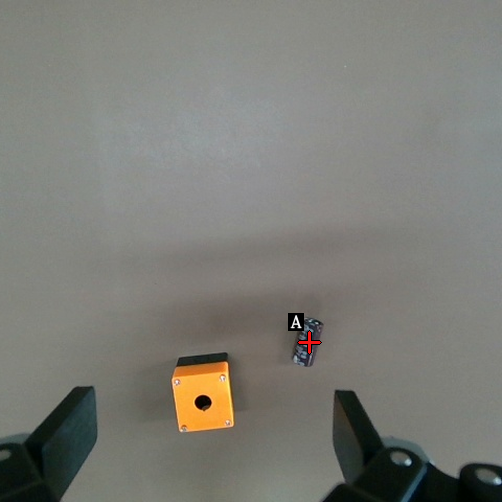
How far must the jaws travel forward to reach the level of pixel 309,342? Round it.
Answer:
38 centimetres.
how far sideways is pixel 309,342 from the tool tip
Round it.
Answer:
Right by 10 centimetres.
